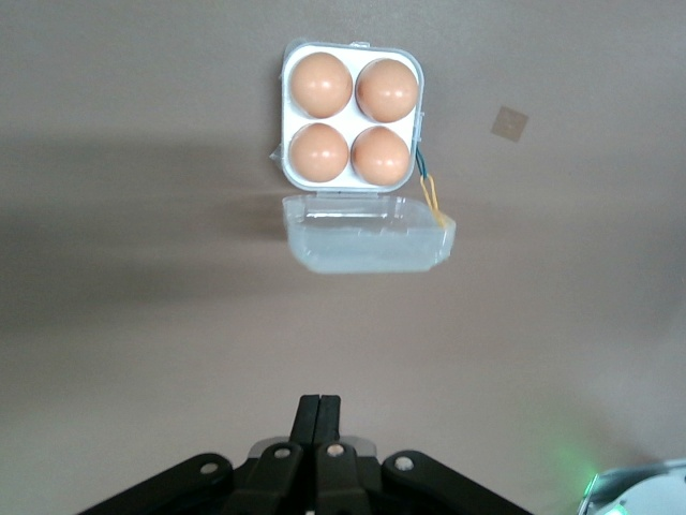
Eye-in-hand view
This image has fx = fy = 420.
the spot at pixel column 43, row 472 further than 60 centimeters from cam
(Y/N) N.
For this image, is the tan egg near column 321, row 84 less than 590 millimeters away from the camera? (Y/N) Y.
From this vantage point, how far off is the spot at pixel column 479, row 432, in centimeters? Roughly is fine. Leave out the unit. 51
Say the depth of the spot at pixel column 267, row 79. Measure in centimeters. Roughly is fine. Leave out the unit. 31
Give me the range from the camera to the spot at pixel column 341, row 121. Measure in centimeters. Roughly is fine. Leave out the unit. 29
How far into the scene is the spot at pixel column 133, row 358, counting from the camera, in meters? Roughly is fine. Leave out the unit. 0.38
